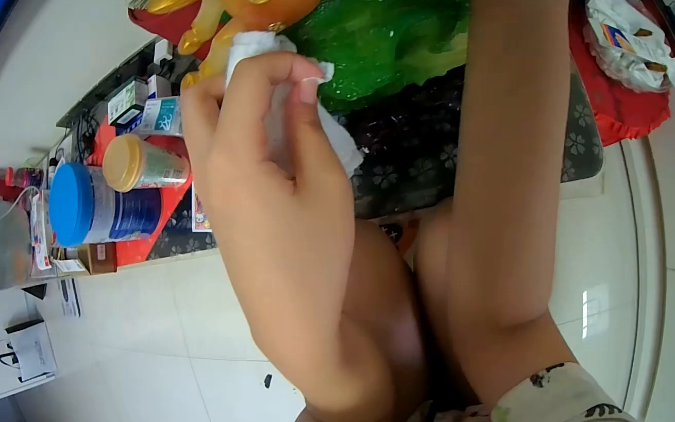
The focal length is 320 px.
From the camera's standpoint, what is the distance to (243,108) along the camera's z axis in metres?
0.116

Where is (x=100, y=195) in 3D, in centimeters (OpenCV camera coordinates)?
(-34.3, -2.9, 36.5)

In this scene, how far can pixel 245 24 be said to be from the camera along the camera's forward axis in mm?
135

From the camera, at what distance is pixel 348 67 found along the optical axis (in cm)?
15.7

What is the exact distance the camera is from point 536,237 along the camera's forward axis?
0.565 ft

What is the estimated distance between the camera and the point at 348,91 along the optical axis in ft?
0.528

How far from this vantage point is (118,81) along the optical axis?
1.769 feet

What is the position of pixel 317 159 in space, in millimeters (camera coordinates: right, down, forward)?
(-8, -22, 135)

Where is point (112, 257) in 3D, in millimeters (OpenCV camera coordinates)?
(-459, 88, 525)

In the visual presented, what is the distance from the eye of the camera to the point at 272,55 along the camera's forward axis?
0.124m

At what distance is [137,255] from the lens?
0.529 meters

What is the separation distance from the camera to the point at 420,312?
13.53 inches
